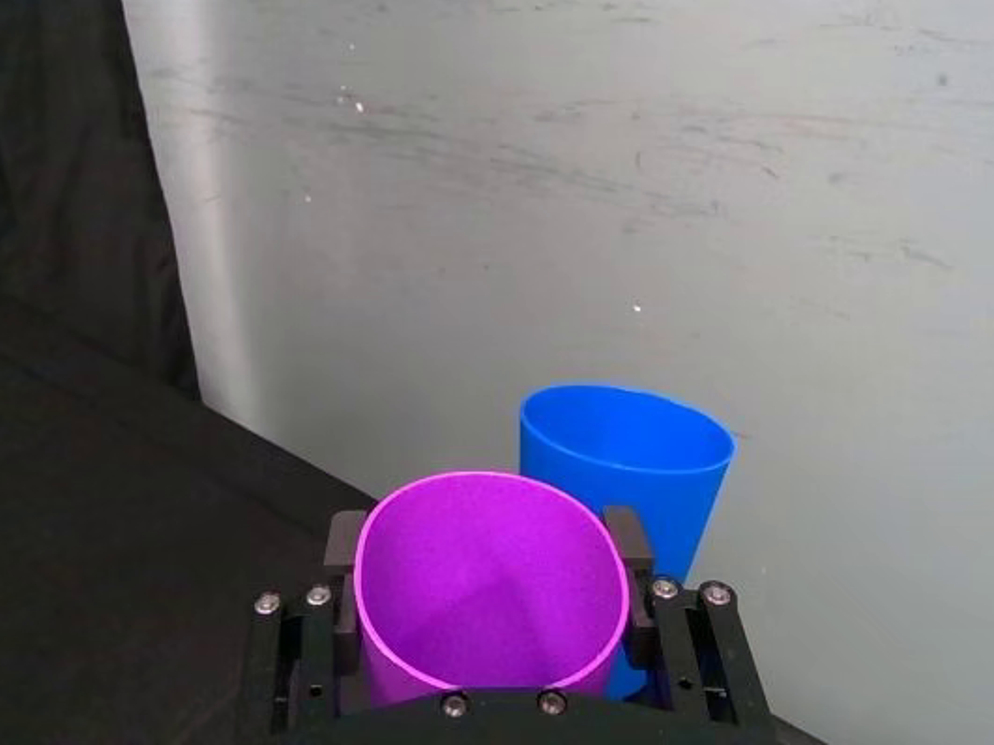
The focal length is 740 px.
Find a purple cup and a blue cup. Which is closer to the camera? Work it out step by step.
Purple cup: pixel (487, 614), depth ≈ 17.2 cm
Blue cup: pixel (628, 446), depth ≈ 26.8 cm
Comparison: 17.2 < 26.8
Answer: purple cup
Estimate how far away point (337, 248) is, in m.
0.852
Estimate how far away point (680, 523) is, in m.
0.213
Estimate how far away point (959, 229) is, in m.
0.480
